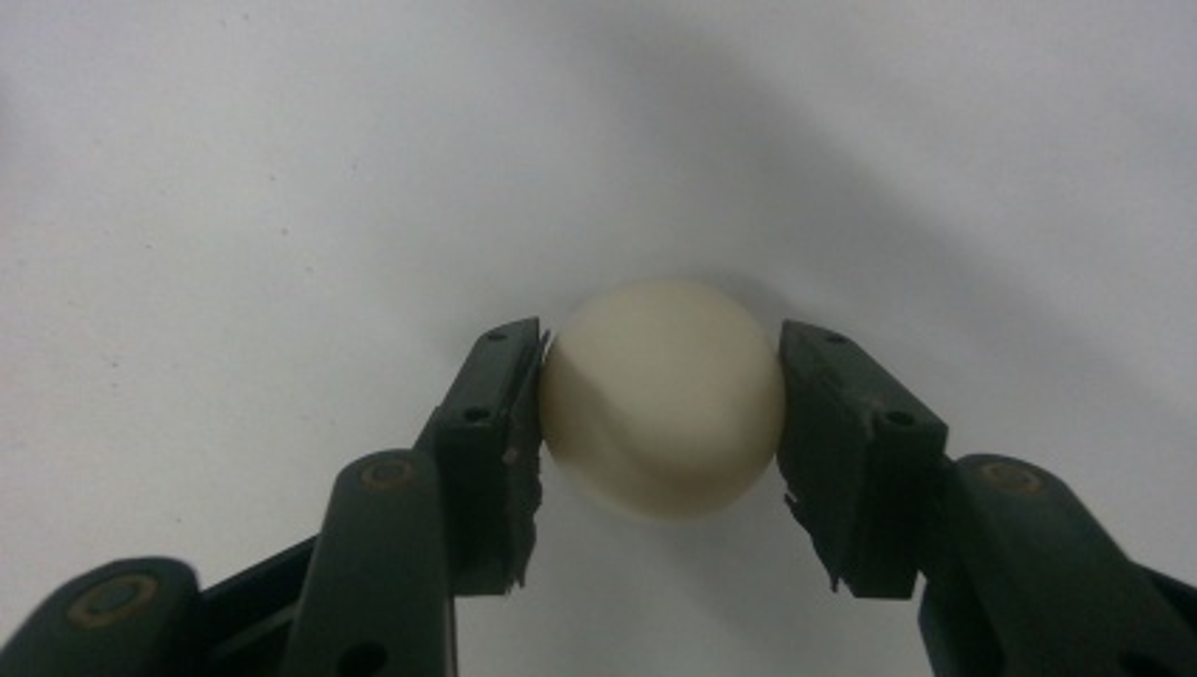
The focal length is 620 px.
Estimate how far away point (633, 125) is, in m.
0.122
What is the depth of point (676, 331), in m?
0.083
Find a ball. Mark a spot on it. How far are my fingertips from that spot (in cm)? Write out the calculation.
Where the fingertips would meet: at (646, 373), depth ~ 11.2 cm
Ball: at (659, 396), depth ~ 7.7 cm
Forward = object depth - fingertip depth = 7.7 - 11.2 = -3.5 cm
Right of the fingertips ~ -0.1 cm
Down from the fingertips ~ 0.1 cm
Total distance = sqrt(forward**2 + right**2 + down**2) = sqrt((-3.5)**2 + (-0.1)**2 + 0.1**2) = 3.5 cm
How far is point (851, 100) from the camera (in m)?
0.124
